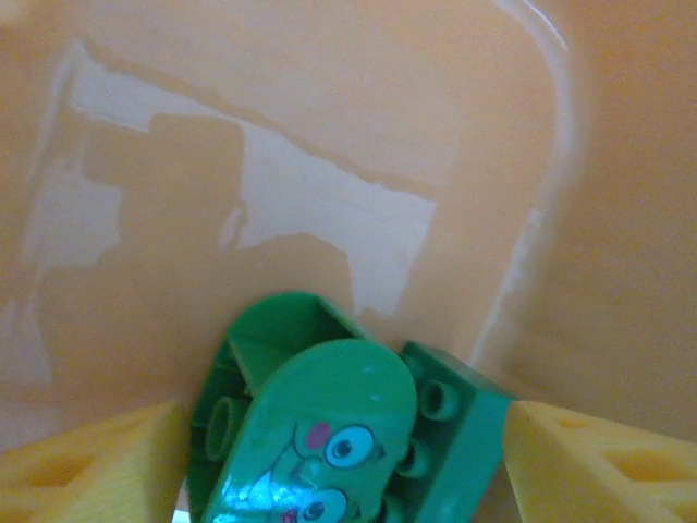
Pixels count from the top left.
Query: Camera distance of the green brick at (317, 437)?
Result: Somewhere near 0.084 m.
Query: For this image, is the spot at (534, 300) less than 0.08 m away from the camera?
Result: no
